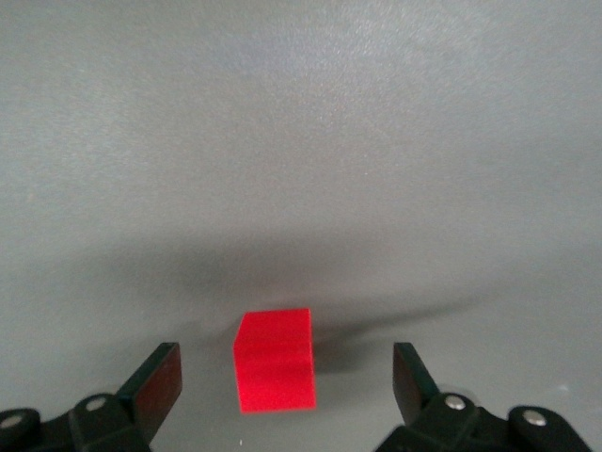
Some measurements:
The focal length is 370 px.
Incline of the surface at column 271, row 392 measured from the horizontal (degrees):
5 deg
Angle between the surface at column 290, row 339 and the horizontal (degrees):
88 deg
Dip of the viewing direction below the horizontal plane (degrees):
79 deg
